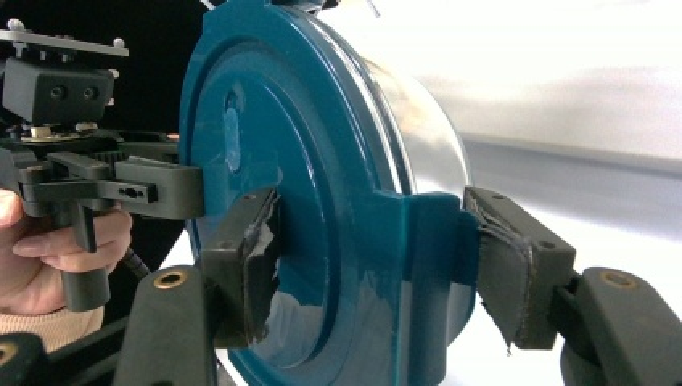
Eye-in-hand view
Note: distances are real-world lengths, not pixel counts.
**Question:** Work out how far pixel (407, 219) is from pixel (280, 151).
**Answer:** about 1.7 in

**Question:** In the actual world, pixel (377, 116) is how far from pixel (579, 161)?
**Answer:** about 8.9 in

**Question:** Camera distance of pixel (407, 219)?
**Answer:** about 2.6 in

**Question:** Check which of pixel (579, 161) and pixel (377, 116) is farther from the camera.
**Answer:** pixel (579, 161)

**Question:** What is the depth value of pixel (377, 362)?
**Answer:** about 2.9 in

**Question:** ok so pixel (280, 151) and pixel (221, 34), which one is further away from the camera in this shot
**Answer:** pixel (221, 34)

